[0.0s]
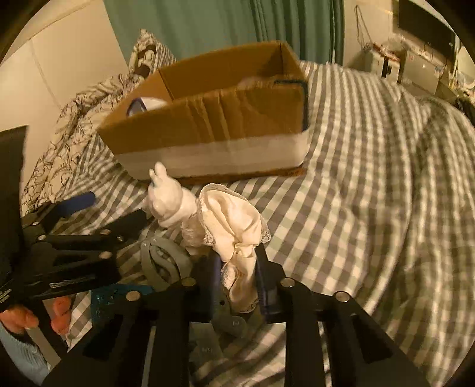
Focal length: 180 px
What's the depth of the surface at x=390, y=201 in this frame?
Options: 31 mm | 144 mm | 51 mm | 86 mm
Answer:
144 mm
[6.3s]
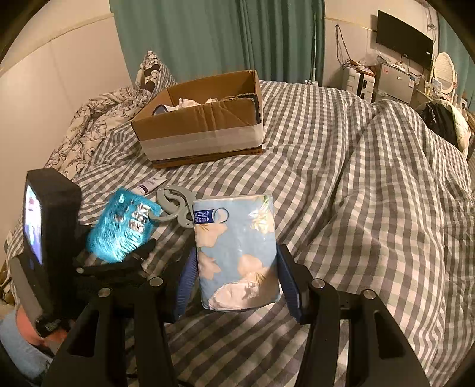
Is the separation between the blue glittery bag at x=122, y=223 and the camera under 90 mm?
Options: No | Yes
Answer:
No
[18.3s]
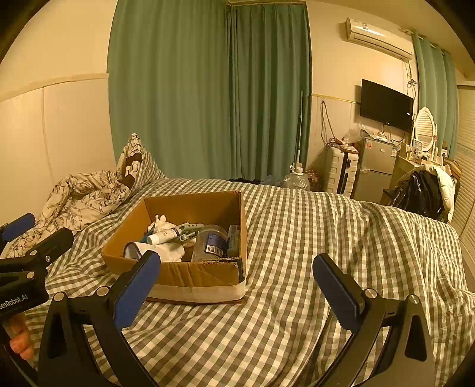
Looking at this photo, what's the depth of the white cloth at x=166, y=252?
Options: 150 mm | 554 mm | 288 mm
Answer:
288 mm
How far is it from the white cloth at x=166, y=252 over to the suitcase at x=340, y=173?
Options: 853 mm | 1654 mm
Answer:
1654 mm
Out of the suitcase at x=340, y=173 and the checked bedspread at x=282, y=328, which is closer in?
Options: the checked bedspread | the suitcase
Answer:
the checked bedspread
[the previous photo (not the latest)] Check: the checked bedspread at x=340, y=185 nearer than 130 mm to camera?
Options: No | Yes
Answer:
No
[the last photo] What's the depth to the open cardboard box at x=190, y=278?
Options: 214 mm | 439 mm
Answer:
214 mm
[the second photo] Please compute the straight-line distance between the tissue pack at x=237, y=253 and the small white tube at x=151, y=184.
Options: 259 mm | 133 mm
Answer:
259 mm
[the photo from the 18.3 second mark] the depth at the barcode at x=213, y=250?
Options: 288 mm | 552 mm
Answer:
288 mm
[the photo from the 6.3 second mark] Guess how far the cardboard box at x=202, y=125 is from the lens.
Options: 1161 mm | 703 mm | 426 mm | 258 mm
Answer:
258 mm
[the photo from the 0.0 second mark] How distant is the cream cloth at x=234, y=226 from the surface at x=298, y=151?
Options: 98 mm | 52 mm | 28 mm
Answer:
98 mm
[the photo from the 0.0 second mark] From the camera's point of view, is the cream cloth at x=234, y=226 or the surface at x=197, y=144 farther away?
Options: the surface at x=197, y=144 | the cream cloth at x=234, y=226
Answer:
the surface at x=197, y=144
